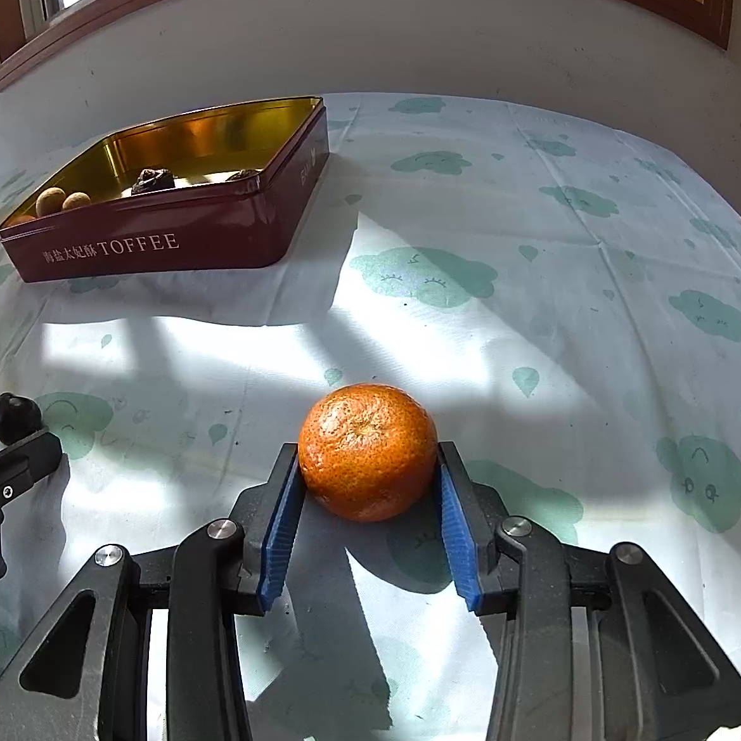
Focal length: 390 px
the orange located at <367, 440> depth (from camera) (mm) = 101
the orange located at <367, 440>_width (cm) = 3.8
